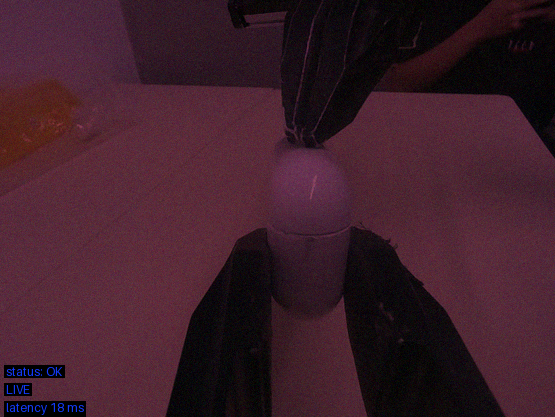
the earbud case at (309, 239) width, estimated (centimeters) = 2
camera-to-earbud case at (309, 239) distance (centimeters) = 7
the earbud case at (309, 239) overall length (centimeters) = 4
